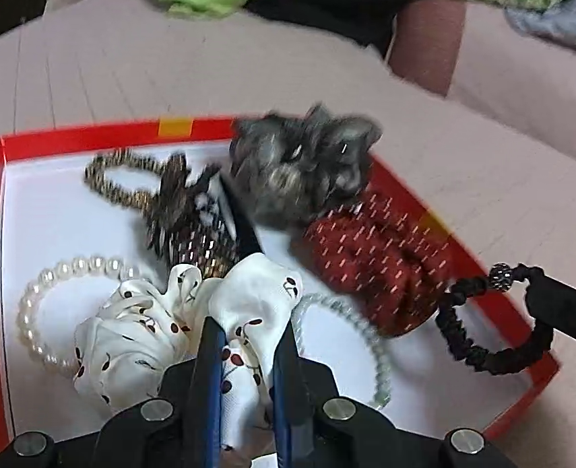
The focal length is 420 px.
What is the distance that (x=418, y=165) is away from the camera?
39.4cm

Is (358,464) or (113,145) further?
(113,145)

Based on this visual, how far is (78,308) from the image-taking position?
17.7 cm

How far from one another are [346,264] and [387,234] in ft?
0.101

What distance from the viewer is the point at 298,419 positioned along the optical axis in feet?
0.252

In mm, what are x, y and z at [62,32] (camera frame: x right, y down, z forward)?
(-294, -268, 443)

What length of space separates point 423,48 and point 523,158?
248 millimetres

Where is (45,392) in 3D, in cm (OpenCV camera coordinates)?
(-10.0, 6.8, 14.3)

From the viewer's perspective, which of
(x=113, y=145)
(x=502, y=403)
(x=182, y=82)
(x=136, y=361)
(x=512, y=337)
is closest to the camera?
(x=136, y=361)

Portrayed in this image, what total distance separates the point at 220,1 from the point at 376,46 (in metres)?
0.287

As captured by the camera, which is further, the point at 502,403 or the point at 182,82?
the point at 182,82

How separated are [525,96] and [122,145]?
0.652 meters

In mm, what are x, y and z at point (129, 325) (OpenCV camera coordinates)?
(-46, 27, 114)

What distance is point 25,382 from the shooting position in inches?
5.62

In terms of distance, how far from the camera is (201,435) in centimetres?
7.3

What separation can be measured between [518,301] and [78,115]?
1.275 ft

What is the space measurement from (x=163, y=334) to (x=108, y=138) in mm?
189

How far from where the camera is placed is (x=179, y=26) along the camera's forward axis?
1.673 ft

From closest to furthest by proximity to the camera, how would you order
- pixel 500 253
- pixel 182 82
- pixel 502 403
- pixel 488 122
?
pixel 502 403 < pixel 500 253 < pixel 182 82 < pixel 488 122

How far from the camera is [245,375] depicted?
10.0cm

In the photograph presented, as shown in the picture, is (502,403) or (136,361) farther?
(502,403)

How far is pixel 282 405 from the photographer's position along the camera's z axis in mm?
81

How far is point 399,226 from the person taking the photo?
0.230 meters
